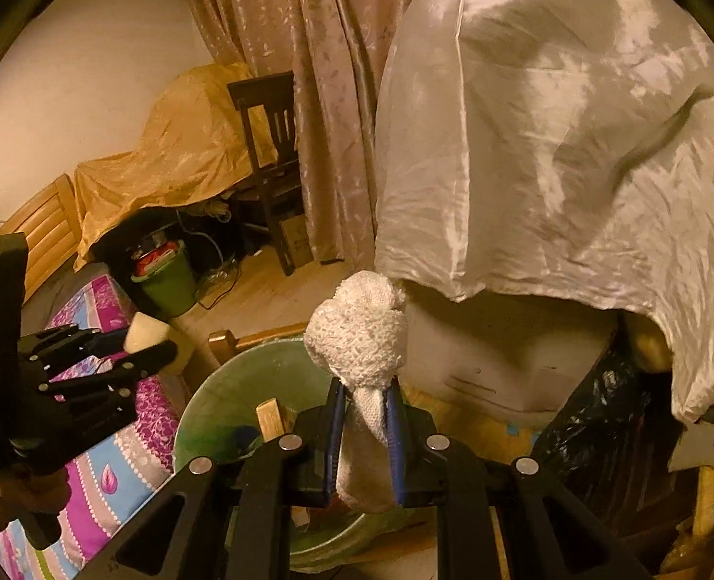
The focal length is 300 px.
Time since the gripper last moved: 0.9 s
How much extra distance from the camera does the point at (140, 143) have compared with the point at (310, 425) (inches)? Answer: Approximately 48.9 inches
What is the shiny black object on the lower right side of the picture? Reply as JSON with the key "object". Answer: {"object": "black plastic bag"}
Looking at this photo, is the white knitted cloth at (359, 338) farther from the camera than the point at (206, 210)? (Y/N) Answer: N
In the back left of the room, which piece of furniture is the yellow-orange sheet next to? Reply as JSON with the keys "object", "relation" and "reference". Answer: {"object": "yellow-orange sheet", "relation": "next to", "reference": "dark wooden chair"}
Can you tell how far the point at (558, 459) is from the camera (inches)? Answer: Approximately 16.0 inches
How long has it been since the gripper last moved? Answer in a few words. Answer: 0.9 s
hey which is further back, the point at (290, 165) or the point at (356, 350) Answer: The point at (290, 165)
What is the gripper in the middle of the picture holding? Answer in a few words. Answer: a bunched white cloth
